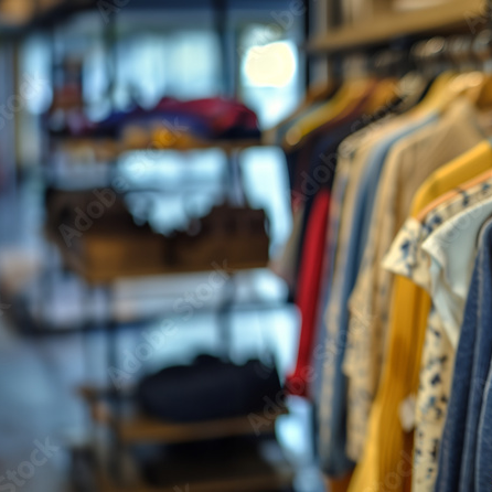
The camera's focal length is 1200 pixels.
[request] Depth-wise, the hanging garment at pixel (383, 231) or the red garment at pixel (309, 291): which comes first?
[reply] Pretty sure it's the hanging garment.
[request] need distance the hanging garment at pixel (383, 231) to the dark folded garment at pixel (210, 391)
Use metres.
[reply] About 1.147 m apart.
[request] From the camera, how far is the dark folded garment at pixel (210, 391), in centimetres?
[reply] 316.3 cm.
